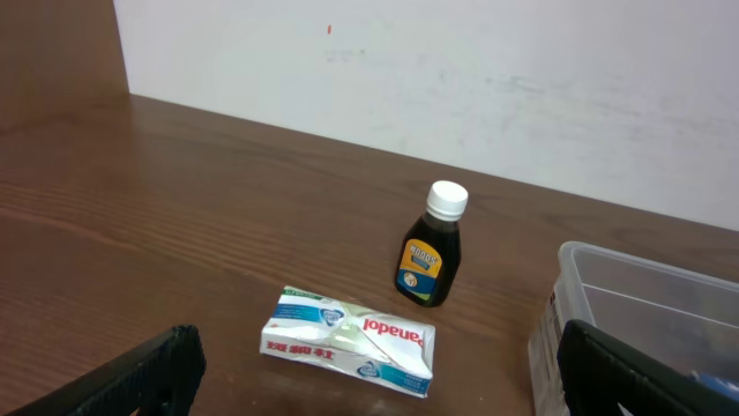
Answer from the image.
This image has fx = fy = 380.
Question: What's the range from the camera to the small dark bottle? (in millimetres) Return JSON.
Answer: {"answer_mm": 314}

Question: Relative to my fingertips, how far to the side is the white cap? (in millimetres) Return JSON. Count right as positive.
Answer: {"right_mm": 56}

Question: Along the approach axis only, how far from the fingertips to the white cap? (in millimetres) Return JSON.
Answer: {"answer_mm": 192}

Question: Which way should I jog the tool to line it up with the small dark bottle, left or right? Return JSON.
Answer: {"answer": "right"}

